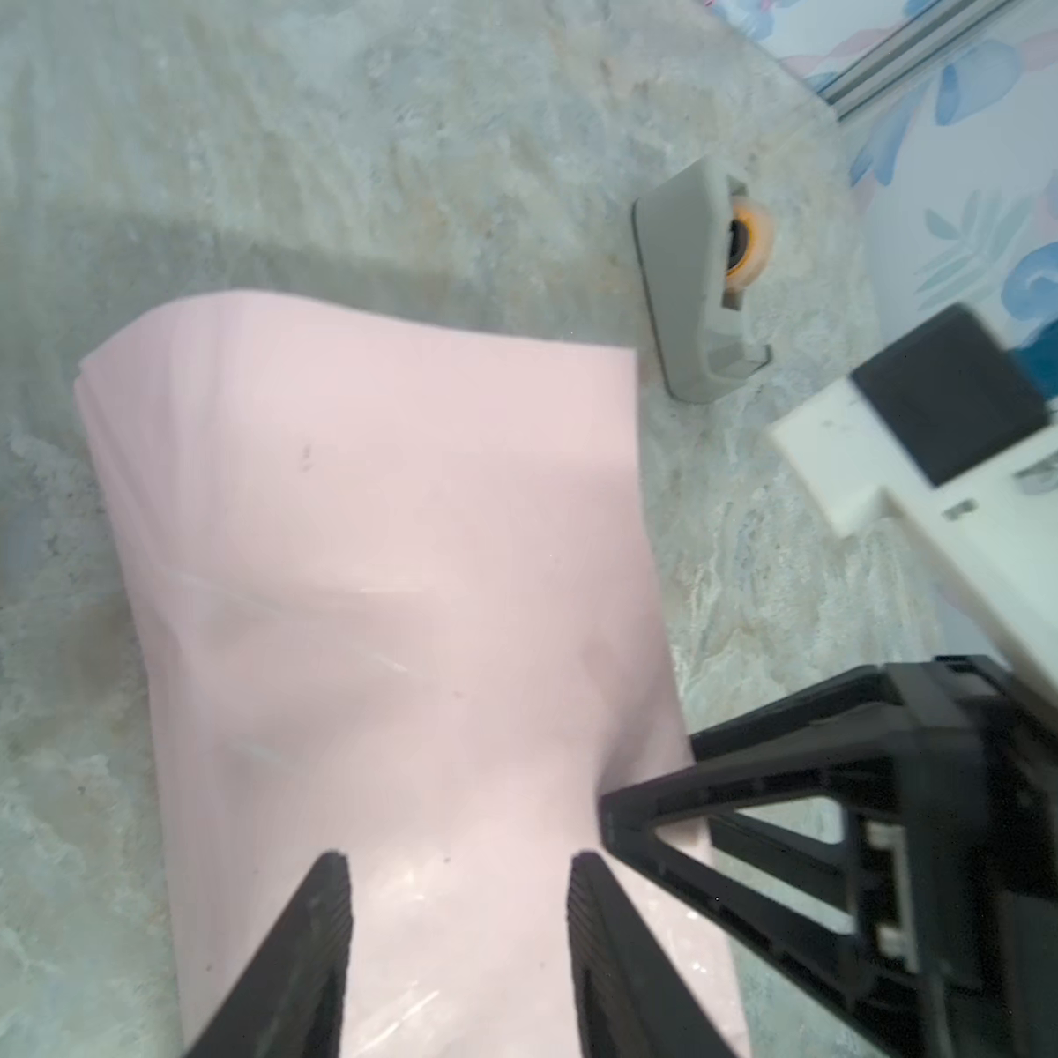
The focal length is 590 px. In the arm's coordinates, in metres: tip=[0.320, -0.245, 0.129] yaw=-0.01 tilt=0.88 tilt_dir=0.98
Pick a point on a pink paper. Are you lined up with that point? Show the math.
Pink paper: pixel (369, 482)
Spot straight below the gripper: (331, 826)
Offset right in the image ≈ 0.002 m
Offset up in the image ≈ 0.076 m
Image right, in the arm's axes = (cos(yaw), sin(yaw)) = (cos(-0.01), sin(-0.01)) = (1.000, -0.010)
Image up, in the arm's axes = (-sin(yaw), cos(yaw)) = (0.010, 1.000)
Move = offset right · image right + offset up · image up = 0.002 · (1.000, -0.010) + 0.076 · (0.010, 1.000) = (0.003, 0.076) m
Target = tip + move = (0.320, -0.245) + (0.003, 0.076) = (0.323, -0.169) m
Distance to move = √(0.003² + 0.076²) = 0.076 m
Lined up (within 0.02 m)? 0.076 ≥ 0.02, so no
